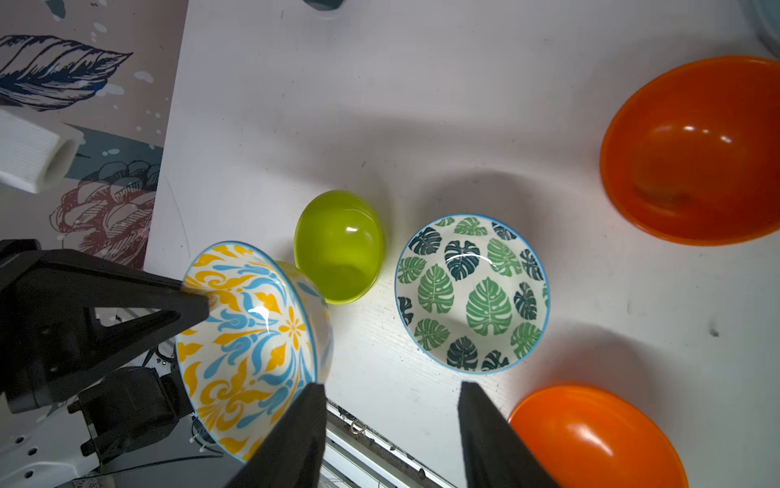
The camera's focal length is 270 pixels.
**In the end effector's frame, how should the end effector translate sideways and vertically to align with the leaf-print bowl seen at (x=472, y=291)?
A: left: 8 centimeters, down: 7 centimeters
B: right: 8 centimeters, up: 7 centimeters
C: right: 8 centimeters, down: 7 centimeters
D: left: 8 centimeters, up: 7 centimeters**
C

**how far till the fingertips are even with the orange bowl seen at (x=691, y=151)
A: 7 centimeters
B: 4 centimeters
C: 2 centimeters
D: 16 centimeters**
D

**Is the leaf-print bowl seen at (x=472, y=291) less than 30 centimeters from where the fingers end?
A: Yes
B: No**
A

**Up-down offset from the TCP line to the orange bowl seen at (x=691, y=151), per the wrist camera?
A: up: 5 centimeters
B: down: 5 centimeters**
A

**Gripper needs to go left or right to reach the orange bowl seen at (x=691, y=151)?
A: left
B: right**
B

